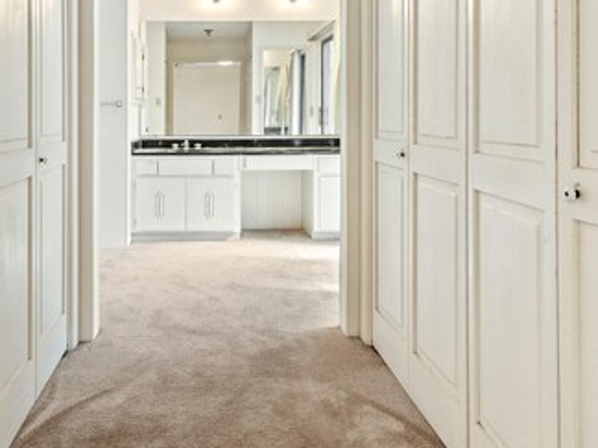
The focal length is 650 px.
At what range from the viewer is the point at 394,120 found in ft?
8.70

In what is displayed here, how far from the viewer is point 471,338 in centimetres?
191

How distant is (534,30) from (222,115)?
15.6 ft

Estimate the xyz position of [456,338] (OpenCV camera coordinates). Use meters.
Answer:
(0.46, 0.33, 2.04)

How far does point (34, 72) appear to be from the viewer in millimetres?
2091

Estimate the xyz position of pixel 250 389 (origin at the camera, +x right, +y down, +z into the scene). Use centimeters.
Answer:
(-19, 62, 251)

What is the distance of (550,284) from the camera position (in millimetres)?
1450

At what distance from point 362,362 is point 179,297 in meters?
1.31

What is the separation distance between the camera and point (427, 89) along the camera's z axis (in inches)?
88.5

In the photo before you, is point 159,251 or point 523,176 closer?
point 523,176

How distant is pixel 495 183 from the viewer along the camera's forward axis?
172 cm

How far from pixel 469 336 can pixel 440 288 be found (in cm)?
29

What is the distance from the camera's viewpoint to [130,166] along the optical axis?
5228 mm

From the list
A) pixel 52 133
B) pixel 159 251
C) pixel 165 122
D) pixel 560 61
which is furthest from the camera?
pixel 165 122

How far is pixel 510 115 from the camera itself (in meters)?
1.62

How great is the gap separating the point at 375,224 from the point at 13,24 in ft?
5.79

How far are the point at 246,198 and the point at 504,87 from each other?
15.1 ft

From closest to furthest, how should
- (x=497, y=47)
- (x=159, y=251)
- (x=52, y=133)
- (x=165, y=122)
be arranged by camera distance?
(x=497, y=47), (x=52, y=133), (x=159, y=251), (x=165, y=122)

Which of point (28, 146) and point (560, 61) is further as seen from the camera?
point (28, 146)

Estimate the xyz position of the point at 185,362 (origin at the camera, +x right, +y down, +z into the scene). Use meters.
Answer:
(-0.48, 0.58, 2.75)

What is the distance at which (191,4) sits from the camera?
5.70m

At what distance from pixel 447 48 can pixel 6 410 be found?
1.73m

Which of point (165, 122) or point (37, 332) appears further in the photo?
point (165, 122)
